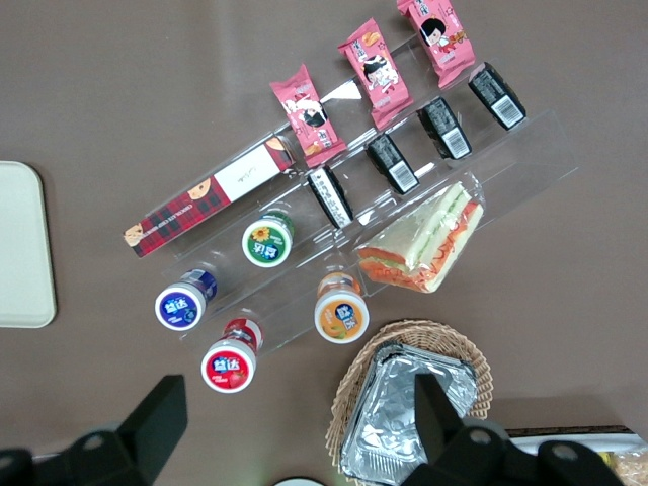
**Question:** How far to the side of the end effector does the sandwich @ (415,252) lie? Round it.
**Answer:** Right by 9 centimeters

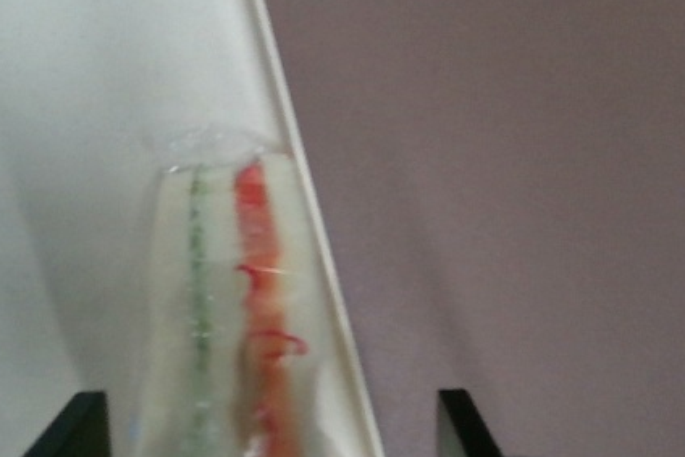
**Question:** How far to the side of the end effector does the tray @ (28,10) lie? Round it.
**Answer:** Left by 10 centimeters

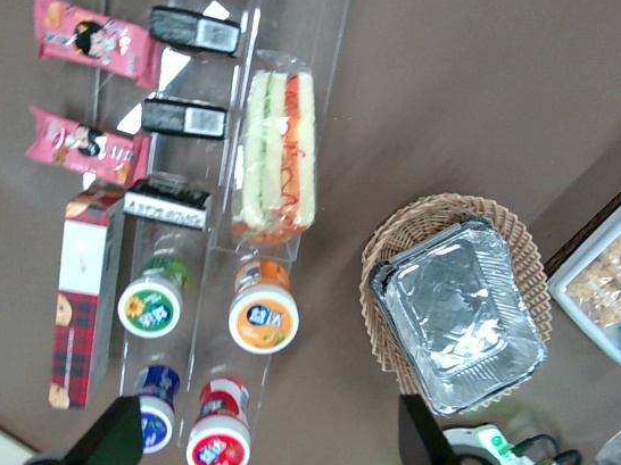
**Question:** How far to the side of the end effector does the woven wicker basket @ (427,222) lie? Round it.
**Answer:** Right by 17 centimeters

